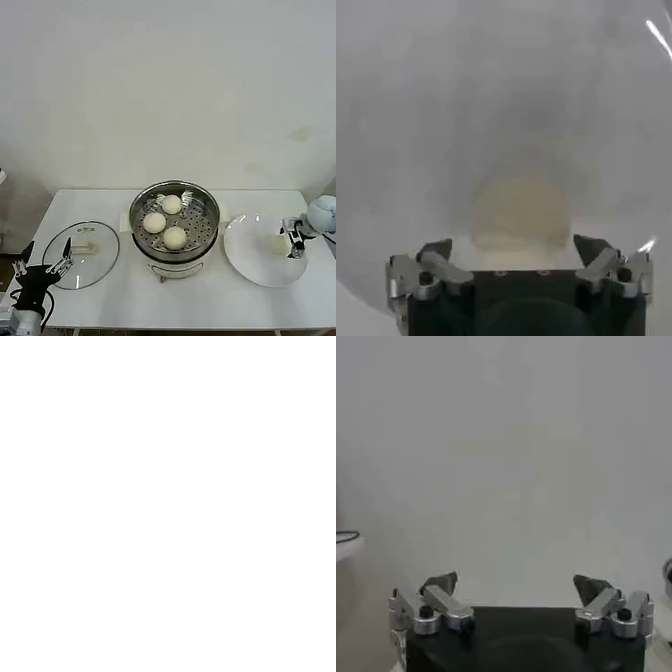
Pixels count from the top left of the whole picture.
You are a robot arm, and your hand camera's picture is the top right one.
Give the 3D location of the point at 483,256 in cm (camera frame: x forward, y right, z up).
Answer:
(22.7, -1.6, -6.7)

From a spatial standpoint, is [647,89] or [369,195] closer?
[369,195]

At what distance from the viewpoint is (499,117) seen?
0.733 ft

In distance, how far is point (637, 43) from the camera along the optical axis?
0.803ft

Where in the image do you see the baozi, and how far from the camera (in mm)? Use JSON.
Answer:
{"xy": [521, 214], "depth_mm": 231}

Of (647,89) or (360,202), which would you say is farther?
(647,89)

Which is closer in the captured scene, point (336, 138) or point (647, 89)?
point (336, 138)

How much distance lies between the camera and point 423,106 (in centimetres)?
20.8

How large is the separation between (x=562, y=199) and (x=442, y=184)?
3.77 inches

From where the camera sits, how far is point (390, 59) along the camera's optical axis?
20.1 cm

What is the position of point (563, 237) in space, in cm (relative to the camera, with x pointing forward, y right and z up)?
(24.1, 4.8, -5.7)

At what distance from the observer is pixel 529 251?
23.4 cm

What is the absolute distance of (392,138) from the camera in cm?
20.4

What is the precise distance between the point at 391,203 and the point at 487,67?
0.119 meters

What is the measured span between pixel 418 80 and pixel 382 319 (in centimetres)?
17.4

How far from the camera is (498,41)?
217mm

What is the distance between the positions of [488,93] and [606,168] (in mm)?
115

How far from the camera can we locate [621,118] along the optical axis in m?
0.247
